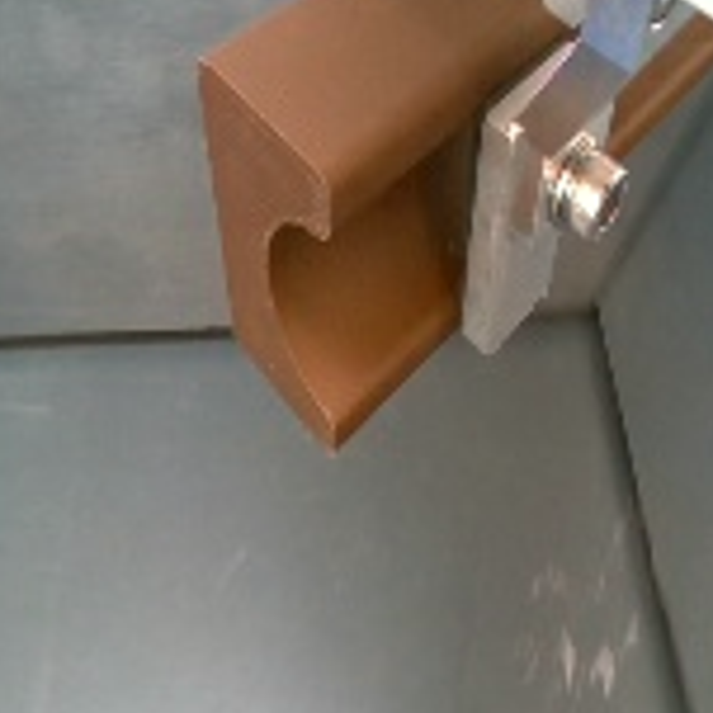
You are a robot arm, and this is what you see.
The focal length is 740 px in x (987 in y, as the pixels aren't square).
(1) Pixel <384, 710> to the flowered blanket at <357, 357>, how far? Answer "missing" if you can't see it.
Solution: missing
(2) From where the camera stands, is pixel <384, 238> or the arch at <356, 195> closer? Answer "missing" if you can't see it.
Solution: The arch at <356, 195>.
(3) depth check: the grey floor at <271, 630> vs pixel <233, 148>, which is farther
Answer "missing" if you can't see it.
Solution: The grey floor at <271, 630>.
